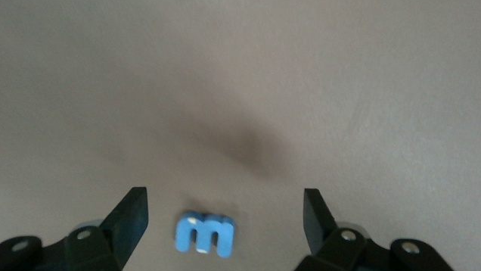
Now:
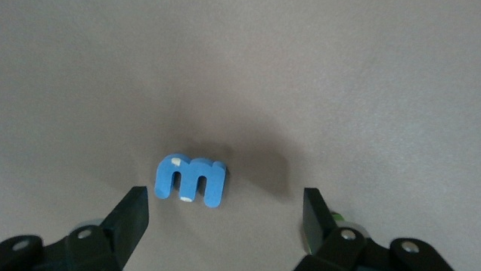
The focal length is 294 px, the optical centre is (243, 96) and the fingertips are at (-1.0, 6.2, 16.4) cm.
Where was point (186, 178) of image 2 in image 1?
[201, 234]
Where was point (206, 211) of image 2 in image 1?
[218, 261]
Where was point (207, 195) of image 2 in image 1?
[219, 247]
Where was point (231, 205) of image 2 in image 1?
[240, 253]
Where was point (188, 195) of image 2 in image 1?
[204, 248]
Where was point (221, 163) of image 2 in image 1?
[230, 220]
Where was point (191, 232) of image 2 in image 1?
out of view
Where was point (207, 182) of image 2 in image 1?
[219, 237]
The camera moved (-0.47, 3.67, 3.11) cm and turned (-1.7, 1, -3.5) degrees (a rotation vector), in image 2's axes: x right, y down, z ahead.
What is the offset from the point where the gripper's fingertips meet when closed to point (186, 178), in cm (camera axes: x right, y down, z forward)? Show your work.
Match in image 1: (201, 234)
Lens distortion: small
Corrected for the turn = (201, 234) rotated by (1.7, -1, 3.5) degrees = (188, 221)
Shift in y = 221 − 178 = 43 px
Pixels from centre = 221 − 96 = 125 px
Depth = (focal length × move down − pixels from centre × move ahead) ÷ shift = (294 × 3.67 − 125 × 3.11) ÷ 43 = (1078.98 − 388.75) ÷ 43 = 690.23 ÷ 43 = 16.1 cm
Right of the camera = (x − centre x) × depth ÷ focal length = (186 − 243) × 16.1 ÷ 294 = -3.1 cm
Down from the camera = (y − centre y) × depth ÷ focal length = (178 − 96) × 16.1 ÷ 294 = 4.5 cm
Offset = (right, down, depth) − fingertips = (-3.1, 4.5, 16.1) − (-1.0, 6.2, 16.4) = (-2.1, -1.7, -0.3) cm
Would the fingertips close on that exact spot? maybe
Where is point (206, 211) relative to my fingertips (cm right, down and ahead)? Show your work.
Match in image 1: (218, 261)
Lens distortion: small
Corrected for the turn = (218, 261) rotated by (1.7, -1, 3.5) degrees = (204, 248)
Shift in y = 248 − 211 = 37 px
Pixels from centre = 248 − 96 = 152 px
Depth = (focal length × move down − pixels from centre × move ahead) ÷ shift = (294 × 3.67 − 152 × 3.11) ÷ 37 = (1078.98 − 472.72) ÷ 37 = 606.26 ÷ 37 = 16.4 cm
Right of the camera = (x − centre x) × depth ÷ focal length = (206 − 243) × 16.4 ÷ 294 = -2.1 cm
Down from the camera = (y − centre y) × depth ÷ focal length = (211 − 96) × 16.4 ÷ 294 = 6.4 cm
Offset = (right, down, depth) − fingertips = (-2.1, 6.4, 16.4) − (-1.0, 6.2, 16.4) = (-1.1, 0.2, 0.0) cm
Would the fingertips close on that exact spot? yes
